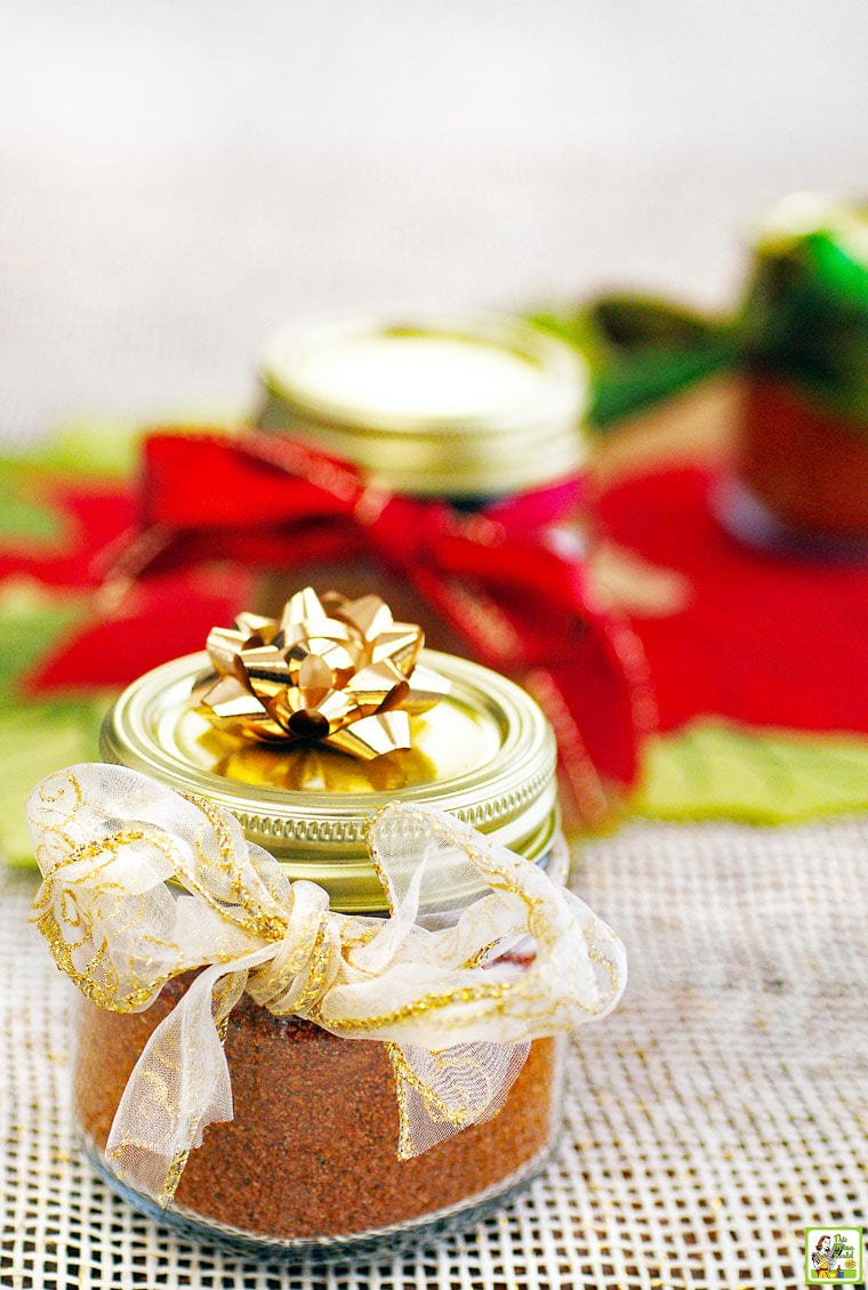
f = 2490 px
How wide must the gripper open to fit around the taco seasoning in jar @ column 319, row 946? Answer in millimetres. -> ~82 mm.
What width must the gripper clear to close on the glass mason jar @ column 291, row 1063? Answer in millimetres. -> ~75 mm.
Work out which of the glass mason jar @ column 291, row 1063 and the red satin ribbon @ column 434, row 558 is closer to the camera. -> The glass mason jar.
